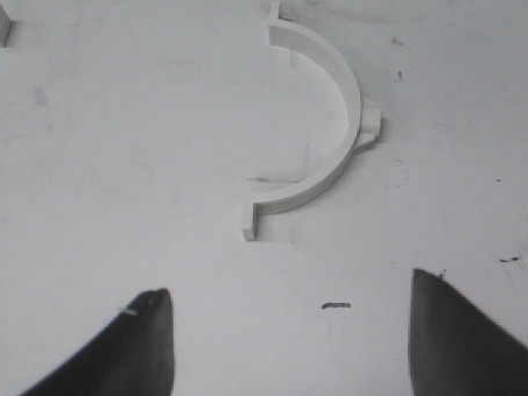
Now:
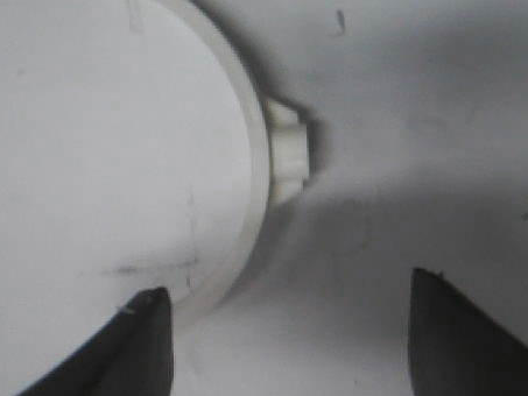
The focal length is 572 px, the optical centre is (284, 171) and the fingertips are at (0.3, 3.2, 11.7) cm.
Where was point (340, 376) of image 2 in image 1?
[383, 259]
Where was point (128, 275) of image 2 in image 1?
[261, 182]
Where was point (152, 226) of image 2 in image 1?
[281, 158]
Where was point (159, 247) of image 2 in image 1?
[283, 169]
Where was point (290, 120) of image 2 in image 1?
[371, 108]
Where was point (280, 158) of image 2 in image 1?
[365, 120]
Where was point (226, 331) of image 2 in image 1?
[315, 220]
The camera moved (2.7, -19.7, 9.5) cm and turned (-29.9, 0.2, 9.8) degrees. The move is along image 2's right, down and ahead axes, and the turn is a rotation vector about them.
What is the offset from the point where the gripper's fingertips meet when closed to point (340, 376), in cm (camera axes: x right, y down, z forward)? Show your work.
Same point in image 1: (383, 259)
Lens distortion: small
With the camera's turn undone = (383, 259) rotated by (29.9, -0.2, -9.8) degrees = (375, -69)
Parallax in y = -69 - 376 = -445 px
Pixels from centre = -69 - 171 = -240 px
Depth = (focal length · move down - pixels from centre · move ahead) / parallax = (572 · (-19.7) - (-240) · 9.5) / (-445) = (-11268.4 - (-2280)) / (-445) = -8988.4 / (-445) = 20.2 cm
Right of the camera = (x - centre x) · depth / focal length = (340 - 284) · 20.2 / 572 = 2.0 cm
Down from the camera = (y - centre y) · depth / focal length = (376 - 171) · 20.2 / 572 = 7.2 cm
Offset = (right, down, depth) - fingertips = (2.0, 7.2, 20.2) - (0.3, 3.2, 11.7) = (1.7, 4.0, 8.5) cm
Between the fingers? no
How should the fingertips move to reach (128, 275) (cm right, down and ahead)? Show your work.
Same point in image 1: (261, 182)
Lens distortion: small
With the camera's turn undone = (261, 182) rotated by (29.9, -0.2, -9.8) degrees = (230, -137)
Parallax in y = -137 - 275 = -412 px
Pixels from centre = -137 - 171 = -308 px
Depth = (focal length · move down - pixels from centre · move ahead) / parallax = (572 · (-19.7) - (-308) · 9.5) / (-412) = (-11268.4 - (-2926)) / (-412) = -8342.4 / (-412) = 20.2 cm
Right of the camera = (x - centre x) · depth / focal length = (128 - 284) · 20.2 / 572 = -5.5 cm
Down from the camera = (y - centre y) · depth / focal length = (275 - 171) · 20.2 / 572 = 3.7 cm
Offset = (right, down, depth) - fingertips = (-5.5, 3.7, 20.2) - (0.3, 3.2, 11.7) = (-5.8, 0.5, 8.5) cm
Between the fingers? no
